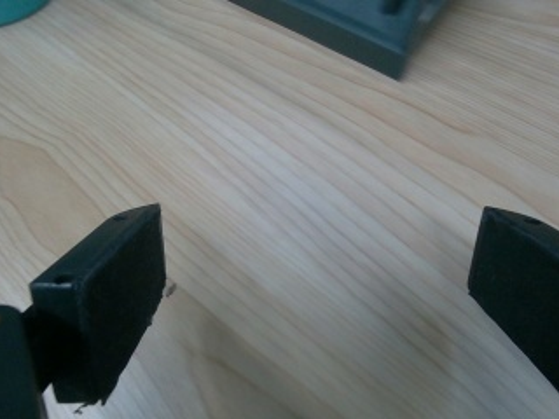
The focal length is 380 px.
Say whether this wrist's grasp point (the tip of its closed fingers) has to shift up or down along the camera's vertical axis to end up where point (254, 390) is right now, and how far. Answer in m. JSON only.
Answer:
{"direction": "down", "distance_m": 0.043}

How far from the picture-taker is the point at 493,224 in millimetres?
84

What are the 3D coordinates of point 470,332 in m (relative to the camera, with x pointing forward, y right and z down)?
(0.109, 0.055, 0.036)

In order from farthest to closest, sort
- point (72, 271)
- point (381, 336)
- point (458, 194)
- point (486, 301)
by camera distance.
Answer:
point (458, 194)
point (381, 336)
point (486, 301)
point (72, 271)

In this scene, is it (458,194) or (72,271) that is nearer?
(72,271)

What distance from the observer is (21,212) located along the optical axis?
0.14 metres

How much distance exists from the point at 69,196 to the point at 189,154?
0.05 metres

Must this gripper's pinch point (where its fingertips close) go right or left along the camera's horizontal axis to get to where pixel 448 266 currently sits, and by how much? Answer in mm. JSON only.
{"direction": "right", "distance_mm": 45}

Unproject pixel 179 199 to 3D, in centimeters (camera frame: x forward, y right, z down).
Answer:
(13.9, -3.7, -0.4)

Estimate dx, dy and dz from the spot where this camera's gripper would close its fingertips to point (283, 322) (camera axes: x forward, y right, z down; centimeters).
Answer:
(0.1, -0.7, 2.7)

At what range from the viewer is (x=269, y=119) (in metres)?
0.16

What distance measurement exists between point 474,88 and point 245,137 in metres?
0.10

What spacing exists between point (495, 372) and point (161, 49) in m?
0.19

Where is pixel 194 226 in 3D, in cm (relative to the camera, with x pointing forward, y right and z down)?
(13.3, -3.0, 0.6)

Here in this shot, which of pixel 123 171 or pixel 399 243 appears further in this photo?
pixel 123 171

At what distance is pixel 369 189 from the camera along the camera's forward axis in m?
0.14

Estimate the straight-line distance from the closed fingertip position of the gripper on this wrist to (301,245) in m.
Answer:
0.02

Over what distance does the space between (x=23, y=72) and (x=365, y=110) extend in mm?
165

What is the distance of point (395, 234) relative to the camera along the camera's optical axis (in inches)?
5.01

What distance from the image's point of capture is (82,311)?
0.198 ft

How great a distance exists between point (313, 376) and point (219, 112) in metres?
0.11

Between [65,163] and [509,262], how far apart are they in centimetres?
15.5

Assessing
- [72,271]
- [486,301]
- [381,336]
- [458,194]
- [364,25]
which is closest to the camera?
[72,271]

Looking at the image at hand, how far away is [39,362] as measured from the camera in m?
0.06

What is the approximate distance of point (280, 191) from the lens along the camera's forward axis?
5.47 inches

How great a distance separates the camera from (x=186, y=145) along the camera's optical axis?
15.3 cm

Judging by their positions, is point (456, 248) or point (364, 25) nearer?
point (456, 248)
